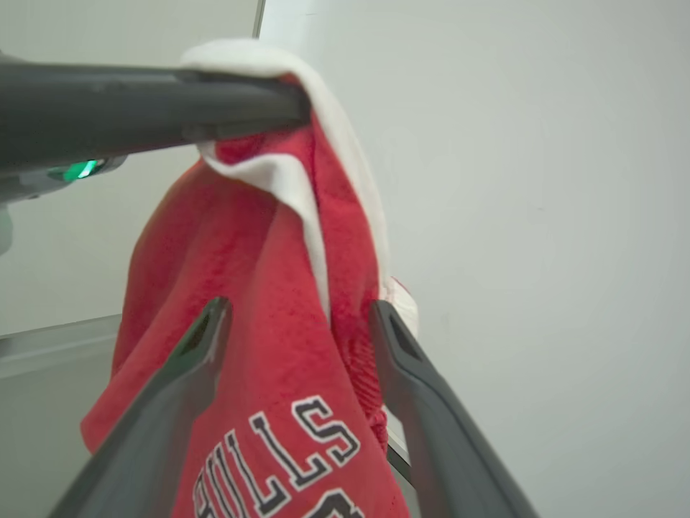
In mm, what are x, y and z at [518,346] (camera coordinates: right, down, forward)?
(282, 144, 593)

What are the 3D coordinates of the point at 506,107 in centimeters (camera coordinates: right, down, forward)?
(25.4, -24.0, 60.2)

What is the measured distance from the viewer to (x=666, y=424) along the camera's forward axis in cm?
45.6

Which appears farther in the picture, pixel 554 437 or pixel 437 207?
pixel 437 207

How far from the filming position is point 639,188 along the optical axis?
48.1 centimetres

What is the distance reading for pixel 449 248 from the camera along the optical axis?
0.681m

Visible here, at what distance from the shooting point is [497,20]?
0.606 meters

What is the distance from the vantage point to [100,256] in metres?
0.727

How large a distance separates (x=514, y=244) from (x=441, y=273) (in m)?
0.141

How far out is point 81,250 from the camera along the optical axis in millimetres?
681

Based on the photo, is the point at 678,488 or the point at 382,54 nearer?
the point at 678,488

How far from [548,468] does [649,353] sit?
240 mm

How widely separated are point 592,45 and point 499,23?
0.155m

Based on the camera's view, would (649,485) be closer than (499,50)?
Yes

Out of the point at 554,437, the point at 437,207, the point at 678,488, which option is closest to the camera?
the point at 678,488

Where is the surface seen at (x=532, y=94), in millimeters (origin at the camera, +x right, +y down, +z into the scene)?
(282, -247, 573)

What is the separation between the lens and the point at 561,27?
54.1 cm

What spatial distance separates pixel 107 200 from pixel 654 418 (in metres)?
0.964

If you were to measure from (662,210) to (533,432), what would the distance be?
36.8 centimetres

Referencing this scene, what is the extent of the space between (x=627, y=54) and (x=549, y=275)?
30.0 cm

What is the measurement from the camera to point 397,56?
2.474 ft

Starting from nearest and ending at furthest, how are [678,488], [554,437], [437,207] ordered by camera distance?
1. [678,488]
2. [554,437]
3. [437,207]

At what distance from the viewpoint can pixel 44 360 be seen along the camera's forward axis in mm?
662
